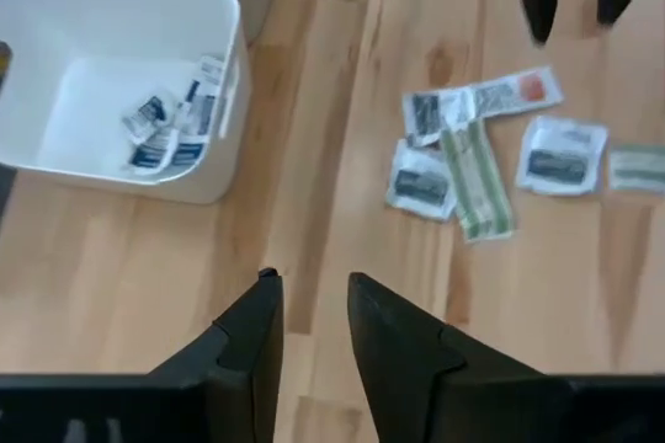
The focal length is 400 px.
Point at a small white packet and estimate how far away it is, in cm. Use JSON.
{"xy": [564, 143], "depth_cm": 28.2}
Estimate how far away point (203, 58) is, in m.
0.329
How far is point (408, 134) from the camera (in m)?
0.301
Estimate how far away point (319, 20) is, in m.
0.339
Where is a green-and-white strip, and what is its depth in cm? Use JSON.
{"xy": [484, 213], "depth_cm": 28.0}
